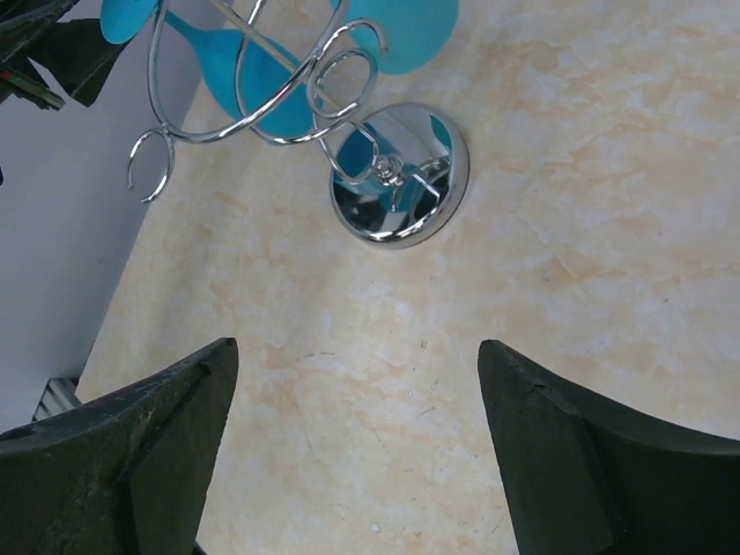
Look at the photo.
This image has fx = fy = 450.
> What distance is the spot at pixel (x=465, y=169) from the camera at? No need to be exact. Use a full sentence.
In this image, the depth of the spot at pixel (x=465, y=169) is roughly 42 cm.
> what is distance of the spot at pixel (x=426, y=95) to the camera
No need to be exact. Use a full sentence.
The distance from the camera to the spot at pixel (x=426, y=95) is 46 cm.
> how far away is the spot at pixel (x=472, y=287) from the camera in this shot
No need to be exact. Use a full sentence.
The camera is separated from the spot at pixel (x=472, y=287) by 41 cm.
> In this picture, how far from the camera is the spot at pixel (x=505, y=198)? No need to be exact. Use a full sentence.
The distance between the lens and the spot at pixel (x=505, y=198) is 40 cm.
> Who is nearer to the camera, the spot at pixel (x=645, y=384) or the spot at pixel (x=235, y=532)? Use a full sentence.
Between the spot at pixel (x=645, y=384) and the spot at pixel (x=235, y=532), the one that comes first in depth is the spot at pixel (x=645, y=384).
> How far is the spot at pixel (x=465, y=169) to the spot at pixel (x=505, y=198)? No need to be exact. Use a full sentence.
The distance separating the spot at pixel (x=465, y=169) and the spot at pixel (x=505, y=198) is roughly 5 cm.
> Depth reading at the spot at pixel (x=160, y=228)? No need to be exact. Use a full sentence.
Relative to the camera, the spot at pixel (x=160, y=228) sits at a depth of 64 cm.
